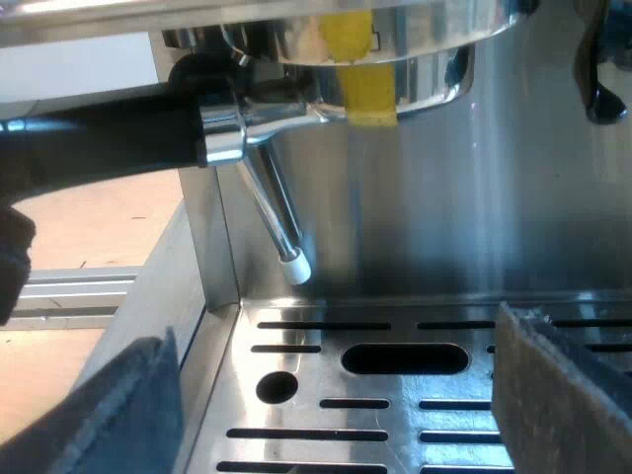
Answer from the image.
please estimate depth for the dark lever @ 588,70
Measure in cm. Reply in plain English.
=> Estimated at 18.3 centimeters.
hey which is further back, the drip tray @ 395,360 or the yellow strip @ 365,79
Reply in plain English.
=> I think the drip tray.
If I'm looking through this camera, how far away is the holder @ 128,133, in cm? Reply in plain English.
=> Approximately 17.4 centimeters.
Depth estimate for the surface at 489,227, please. Measure in cm. Reply in plain English.
=> Looks like 28.1 centimeters.
